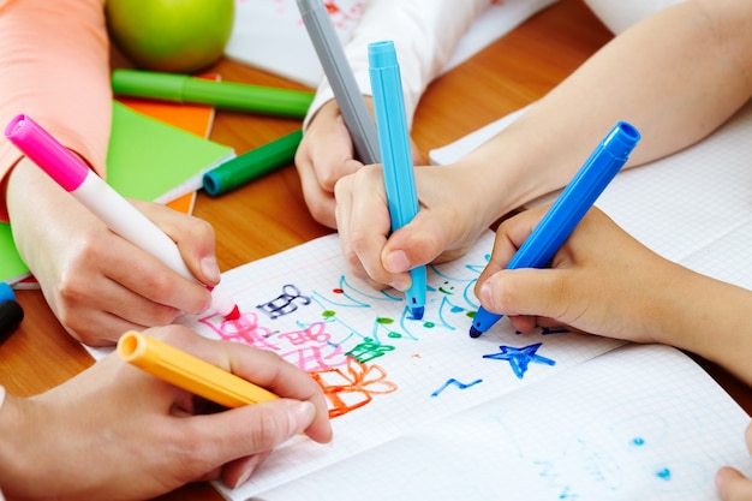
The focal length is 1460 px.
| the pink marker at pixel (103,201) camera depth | 69.4 cm |
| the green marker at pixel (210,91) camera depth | 94.0 cm |
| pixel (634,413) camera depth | 66.7 cm |
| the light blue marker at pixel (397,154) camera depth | 71.4 cm |
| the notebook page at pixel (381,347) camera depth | 73.2 cm |
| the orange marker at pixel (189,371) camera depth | 61.1 cm |
